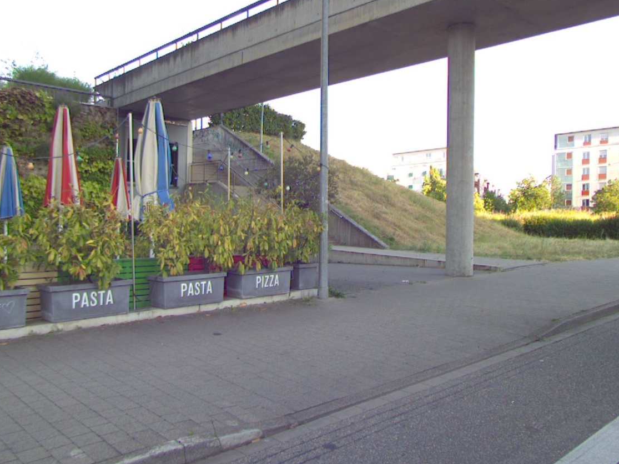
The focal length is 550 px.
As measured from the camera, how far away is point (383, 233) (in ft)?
70.5

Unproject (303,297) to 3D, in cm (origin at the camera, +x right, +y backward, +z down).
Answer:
(-10, -879, 99)

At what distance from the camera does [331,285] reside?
34.7 feet

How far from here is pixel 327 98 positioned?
352 inches

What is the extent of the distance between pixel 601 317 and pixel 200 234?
230 inches

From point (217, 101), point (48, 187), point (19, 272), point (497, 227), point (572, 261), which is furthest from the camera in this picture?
point (497, 227)

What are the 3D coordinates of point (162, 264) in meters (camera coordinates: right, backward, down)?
(-1.94, -7.13, 0.41)

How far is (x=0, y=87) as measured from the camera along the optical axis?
21293 millimetres

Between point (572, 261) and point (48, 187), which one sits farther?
point (572, 261)

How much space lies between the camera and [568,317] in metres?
7.66

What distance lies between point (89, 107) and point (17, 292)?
16234mm

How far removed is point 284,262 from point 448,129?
5.77 meters

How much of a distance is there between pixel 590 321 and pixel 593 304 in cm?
70

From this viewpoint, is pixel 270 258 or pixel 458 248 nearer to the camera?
pixel 270 258

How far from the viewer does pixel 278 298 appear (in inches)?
341

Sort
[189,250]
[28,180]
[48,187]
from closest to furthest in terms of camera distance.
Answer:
1. [189,250]
2. [48,187]
3. [28,180]

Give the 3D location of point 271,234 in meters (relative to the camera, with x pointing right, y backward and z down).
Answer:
(-0.57, -8.22, 0.03)

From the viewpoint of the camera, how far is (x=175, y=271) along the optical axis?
7.31 meters

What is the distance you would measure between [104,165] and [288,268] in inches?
567

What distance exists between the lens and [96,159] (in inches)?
801

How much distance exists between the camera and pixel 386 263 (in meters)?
15.9

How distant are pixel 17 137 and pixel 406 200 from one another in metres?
18.7
